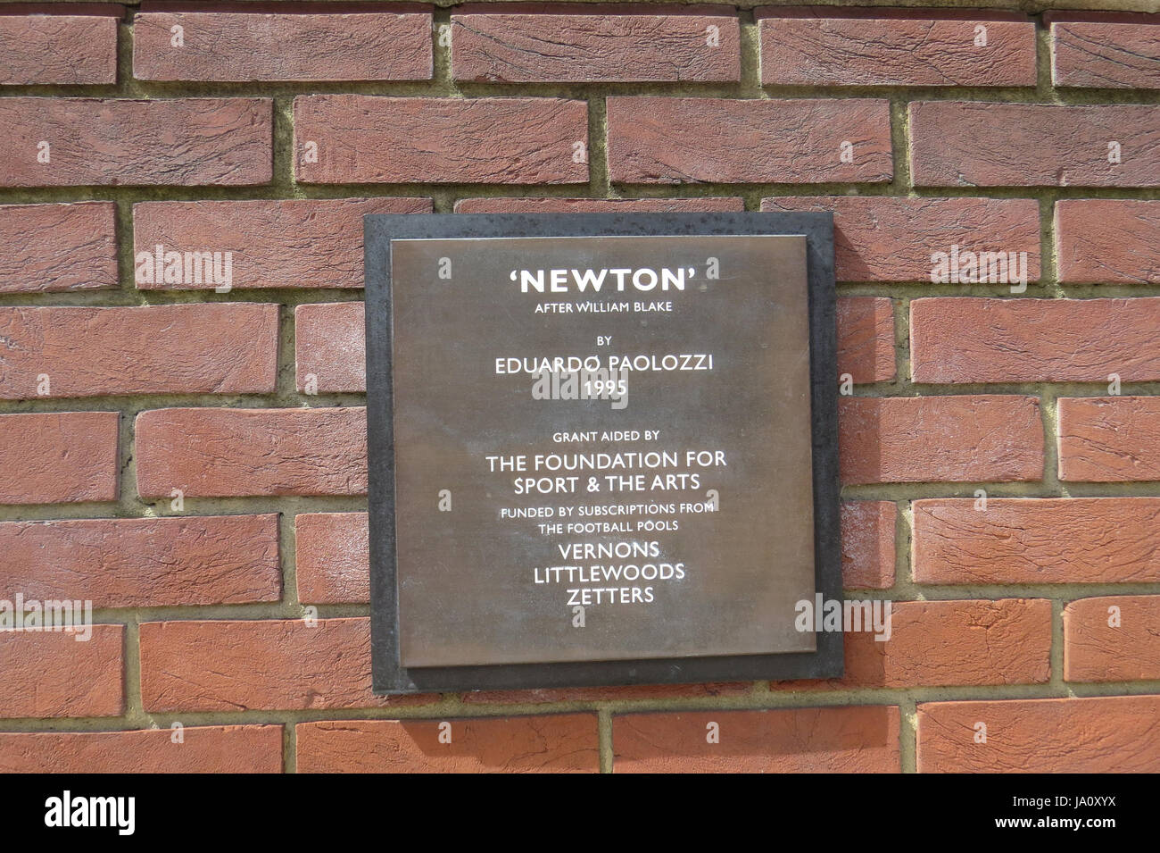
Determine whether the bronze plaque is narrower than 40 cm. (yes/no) yes
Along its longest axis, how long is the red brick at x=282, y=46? 21.4 cm
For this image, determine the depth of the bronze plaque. 63.7 cm
